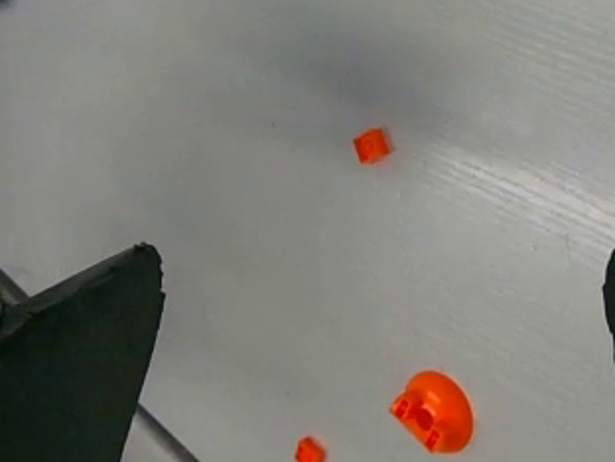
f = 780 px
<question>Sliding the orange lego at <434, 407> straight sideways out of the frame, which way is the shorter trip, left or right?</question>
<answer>Right.</answer>
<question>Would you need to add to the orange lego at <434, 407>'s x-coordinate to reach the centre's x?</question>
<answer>No.</answer>
